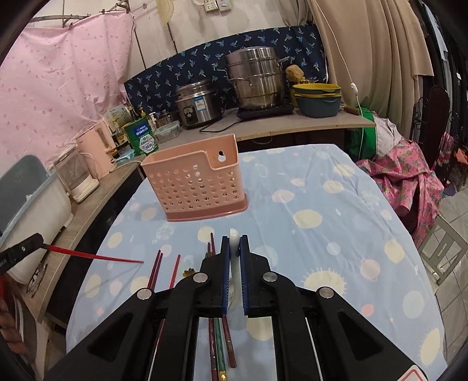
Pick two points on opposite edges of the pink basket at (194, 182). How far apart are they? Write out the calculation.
Actual span ≈ 16.0 cm
Edges: (186, 143), (202, 219)
Apparent span = √((202 − 186)² + (219 − 143)²) = 78 px
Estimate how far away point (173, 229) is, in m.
0.370
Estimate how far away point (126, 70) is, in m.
0.974
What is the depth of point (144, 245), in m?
0.347
